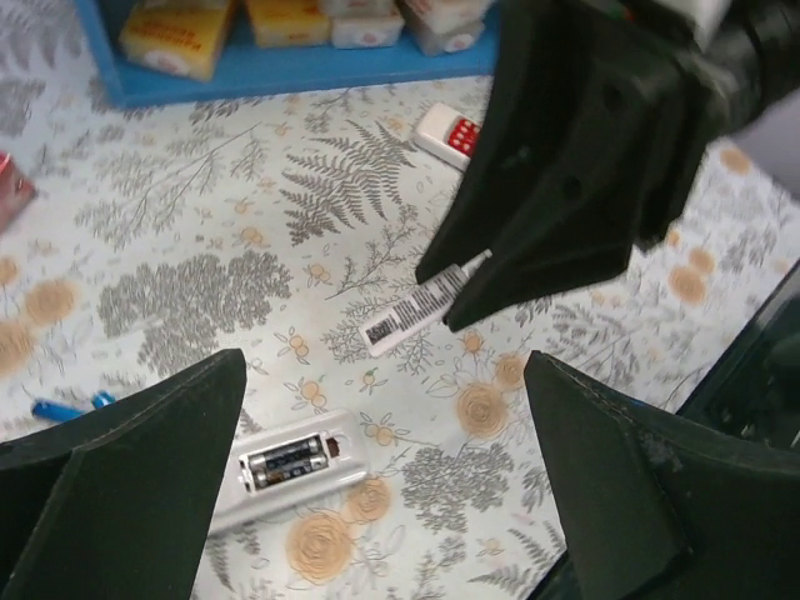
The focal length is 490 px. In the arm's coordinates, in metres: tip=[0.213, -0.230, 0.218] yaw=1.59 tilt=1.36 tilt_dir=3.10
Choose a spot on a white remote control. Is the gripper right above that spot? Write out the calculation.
White remote control: pixel (445, 134)
Spot straight below the gripper: (309, 461)
Gap right in the picture ≈ 0.099 m
Gap up in the picture ≈ 0.295 m
Picture right, in the arm's axes = (cos(yaw), sin(yaw)) = (cos(1.59), sin(1.59)) = (-0.019, 1.000)
Picture up, in the arm's axes = (-sin(yaw), cos(yaw)) = (-1.000, -0.019)
Move = gap right * picture right + gap up * picture up = 0.099 * (-0.019, 1.000) + 0.295 * (-1.000, -0.019) = (-0.297, 0.093) m
Goal = tip + move = (0.213, -0.230) + (-0.297, 0.093) = (-0.084, -0.137) m
Length of the move = sqrt((-0.297)^2 + 0.093^2) = 0.311 m
Lined up (within 0.02 m)? 0.311 >= 0.02, so no
